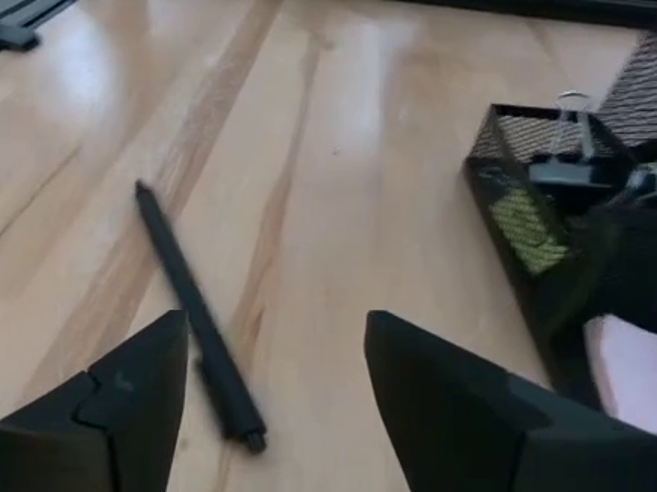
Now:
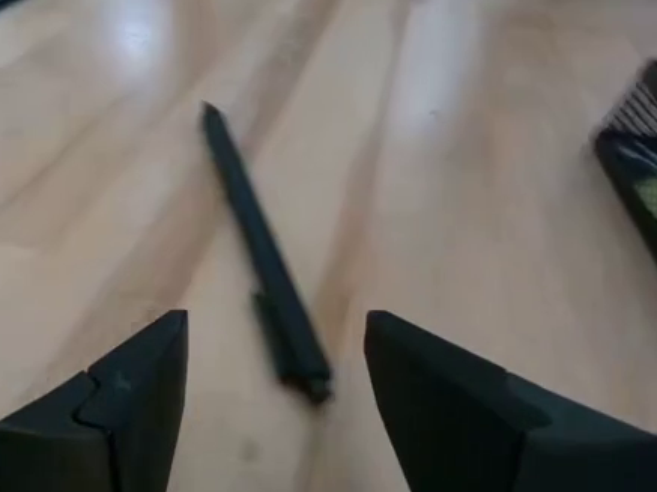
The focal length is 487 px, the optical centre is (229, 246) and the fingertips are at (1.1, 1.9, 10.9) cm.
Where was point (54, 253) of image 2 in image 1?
[17, 303]
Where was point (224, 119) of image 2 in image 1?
[153, 192]
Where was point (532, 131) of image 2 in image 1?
[417, 164]
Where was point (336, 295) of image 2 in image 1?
[249, 328]
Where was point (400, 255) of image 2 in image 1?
[304, 286]
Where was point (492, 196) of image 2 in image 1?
[381, 224]
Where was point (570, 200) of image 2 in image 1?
[444, 222]
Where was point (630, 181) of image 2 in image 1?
[487, 202]
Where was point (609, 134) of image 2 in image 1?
[473, 162]
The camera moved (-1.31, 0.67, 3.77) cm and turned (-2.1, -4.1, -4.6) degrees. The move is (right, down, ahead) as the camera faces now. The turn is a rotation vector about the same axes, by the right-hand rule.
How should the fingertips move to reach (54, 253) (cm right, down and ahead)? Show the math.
Match in image 1: (17, 303)
Lens distortion: small
Corrected for the turn = (17, 303) rotated by (2.1, 4.1, 4.6) degrees = (55, 268)
Shift in y = 268 - 253 = 15 px
Pixels from centre = 268 - 246 = 22 px
Depth = (focal length * move down - pixels from centre * move ahead) / shift = (487 * 0.67 - 22 * 3.77) / 15 = (326.29 - 82.94) / 15 = 243.35 / 15 = 16.2 cm
Right of the camera = (x - centre x) * depth / focal length = (54 - 229) * 16.2 / 487 = -5.8 cm
Down from the camera = (y - centre y) * depth / focal length = (253 - 246) * 16.2 / 487 = 0.2 cm
Offset = (right, down, depth) - fingertips = (-5.8, 0.2, 16.2) - (1.1, 1.9, 10.9) = (-6.9, -1.7, 5.3) cm
Would closing now pinch that exact spot? no
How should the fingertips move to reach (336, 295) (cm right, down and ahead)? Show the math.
Match in image 1: (249, 328)
Lens distortion: small
Corrected for the turn = (249, 328) rotated by (2.1, 4.1, 4.6) degrees = (278, 313)
Shift in x = 278 - 336 = -58 px
Pixels from centre = 278 - 229 = 49 px
Depth = (focal length * move right - pixels from centre * move ahead) / shift = (487 * (-1.31) - 49 * 3.77) / (-58) = (-637.97 - 184.73) / (-58) = -822.7 / (-58) = 14.2 cm
Right of the camera = (x - centre x) * depth / focal length = (336 - 229) * 14.2 / 487 = 3.1 cm
Down from the camera = (y - centre y) * depth / focal length = (295 - 246) * 14.2 / 487 = 1.4 cm
Offset = (right, down, depth) - fingertips = (3.1, 1.4, 14.2) - (1.1, 1.9, 10.9) = (2.0, -0.5, 3.3) cm
Would closing now pinch that exact spot? no
